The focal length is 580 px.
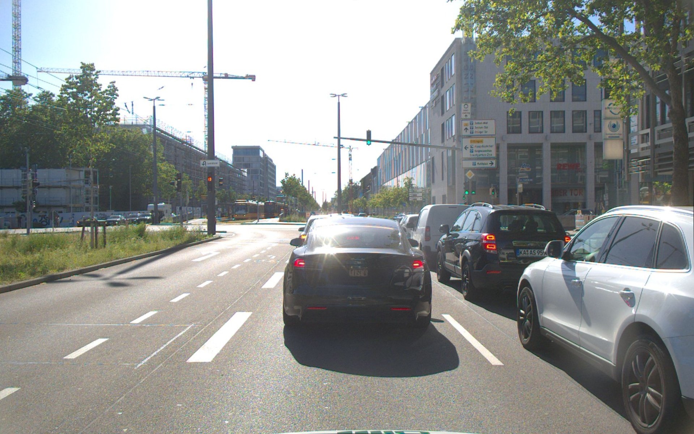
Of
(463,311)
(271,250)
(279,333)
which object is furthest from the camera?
(271,250)

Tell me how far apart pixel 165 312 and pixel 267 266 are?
7575mm

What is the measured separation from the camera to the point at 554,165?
237 ft

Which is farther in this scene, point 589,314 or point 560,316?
point 560,316

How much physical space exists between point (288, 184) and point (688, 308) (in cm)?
7192

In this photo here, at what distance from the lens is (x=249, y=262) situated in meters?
17.4

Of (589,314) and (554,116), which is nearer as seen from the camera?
(589,314)

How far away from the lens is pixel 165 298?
1035 cm

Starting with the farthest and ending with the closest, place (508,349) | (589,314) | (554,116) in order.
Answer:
(554,116) → (508,349) → (589,314)

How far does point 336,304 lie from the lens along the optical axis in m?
7.03

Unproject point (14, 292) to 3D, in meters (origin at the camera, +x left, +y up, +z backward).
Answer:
(6.17, -1.38, -10.65)

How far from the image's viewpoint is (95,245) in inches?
756

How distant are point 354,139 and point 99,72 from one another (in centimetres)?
1765

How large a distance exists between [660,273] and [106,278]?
38.6ft

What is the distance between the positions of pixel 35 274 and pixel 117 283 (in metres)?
1.85

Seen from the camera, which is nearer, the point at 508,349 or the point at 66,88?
the point at 508,349

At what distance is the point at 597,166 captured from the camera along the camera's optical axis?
72355mm

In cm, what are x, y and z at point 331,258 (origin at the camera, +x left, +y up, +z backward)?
(26, -52, -712)

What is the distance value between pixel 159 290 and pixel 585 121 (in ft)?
219

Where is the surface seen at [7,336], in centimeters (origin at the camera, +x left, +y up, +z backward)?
(416, -141, -705)

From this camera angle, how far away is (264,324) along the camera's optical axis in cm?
804

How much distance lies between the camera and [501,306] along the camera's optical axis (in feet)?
32.5

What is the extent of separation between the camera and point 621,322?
4689mm
